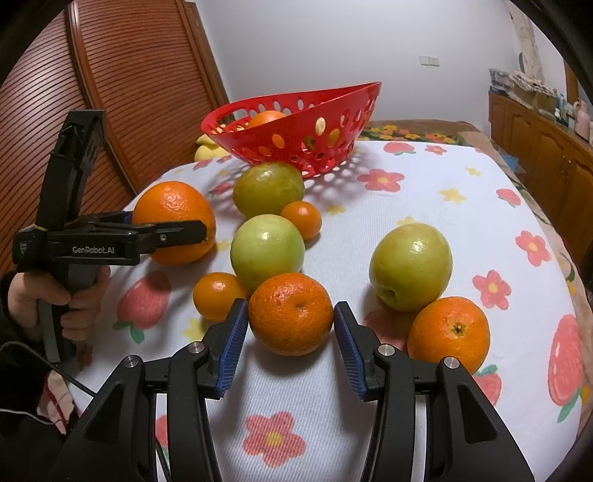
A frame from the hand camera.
Find the distance between point (406, 97) and point (370, 192). Measure in m. The 3D distance between point (406, 97) and point (370, 192) comes to 1.989 m.
Nearer to camera: point (141, 286), or point (322, 303)? In the depth comparison of point (141, 286) and point (322, 303), the closer one is point (322, 303).
Check which of point (164, 227) and point (406, 97) is farther from the camera. Between point (164, 227) and point (406, 97), the one lying at greater depth is point (406, 97).
Not the pixel distance, the real one: how far is point (141, 286) from point (233, 158) in m? The vector from point (141, 286) to point (233, 158) has a length of 0.295 m.
Let me know the depth of point (232, 425). Measure in m. Point (232, 425) appears at a camera distance of 0.097 m.
Is point (370, 192) farther from the camera than point (233, 158)? Return a boolean. false
